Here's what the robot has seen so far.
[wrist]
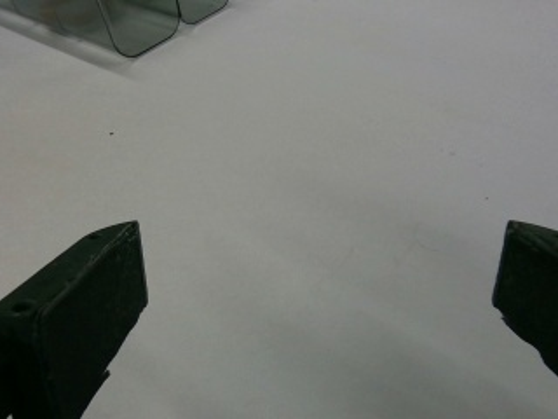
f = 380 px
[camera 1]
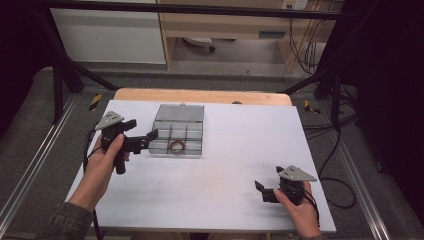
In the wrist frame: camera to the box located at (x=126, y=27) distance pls 25 cm
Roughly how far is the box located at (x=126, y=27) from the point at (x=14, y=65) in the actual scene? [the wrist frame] 9 cm
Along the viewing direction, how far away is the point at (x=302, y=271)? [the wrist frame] 15 cm
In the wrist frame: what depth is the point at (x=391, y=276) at 14 cm
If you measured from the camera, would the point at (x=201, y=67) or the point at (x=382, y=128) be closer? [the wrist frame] the point at (x=382, y=128)
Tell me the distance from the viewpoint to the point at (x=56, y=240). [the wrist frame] 16 cm
